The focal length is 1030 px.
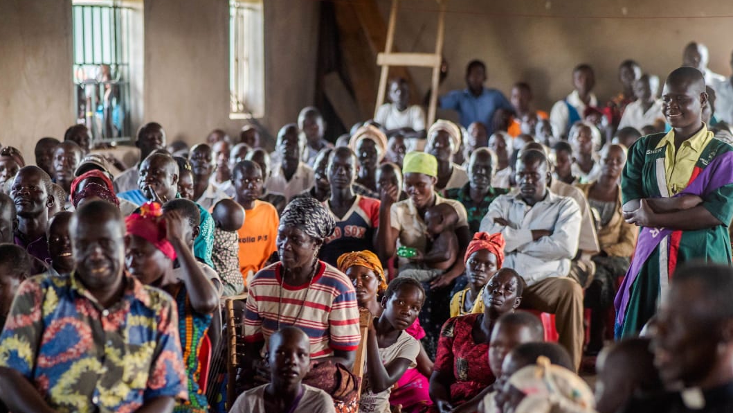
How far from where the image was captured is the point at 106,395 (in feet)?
10.4

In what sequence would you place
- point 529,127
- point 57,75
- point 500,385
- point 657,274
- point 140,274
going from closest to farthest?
point 500,385, point 140,274, point 657,274, point 57,75, point 529,127

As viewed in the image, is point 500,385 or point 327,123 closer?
point 500,385

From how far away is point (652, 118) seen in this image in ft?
35.3

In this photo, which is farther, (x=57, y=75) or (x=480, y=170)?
(x=57, y=75)

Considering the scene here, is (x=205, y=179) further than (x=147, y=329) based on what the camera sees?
Yes

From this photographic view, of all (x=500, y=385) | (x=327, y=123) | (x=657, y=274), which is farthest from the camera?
(x=327, y=123)

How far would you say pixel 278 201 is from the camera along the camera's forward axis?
290 inches

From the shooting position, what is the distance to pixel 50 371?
3.15m

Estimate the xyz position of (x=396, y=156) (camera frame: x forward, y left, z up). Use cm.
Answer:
(922, -27, 44)

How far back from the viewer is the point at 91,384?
10.4ft

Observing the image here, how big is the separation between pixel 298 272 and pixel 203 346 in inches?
22.3

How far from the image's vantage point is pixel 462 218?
21.2 ft

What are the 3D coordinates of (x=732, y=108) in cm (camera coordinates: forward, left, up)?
(1081, -386, 103)

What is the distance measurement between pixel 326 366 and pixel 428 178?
8.80 feet

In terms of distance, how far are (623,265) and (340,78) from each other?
7.37 m

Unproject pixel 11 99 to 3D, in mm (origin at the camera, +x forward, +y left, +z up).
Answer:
(8804, 3022, 910)

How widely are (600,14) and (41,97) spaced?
285 inches

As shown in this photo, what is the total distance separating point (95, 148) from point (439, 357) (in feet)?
19.4

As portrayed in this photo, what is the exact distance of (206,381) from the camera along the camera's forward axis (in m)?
3.95

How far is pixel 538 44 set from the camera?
530 inches

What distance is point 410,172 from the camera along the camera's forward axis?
6599 millimetres

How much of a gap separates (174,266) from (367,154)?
3701 millimetres
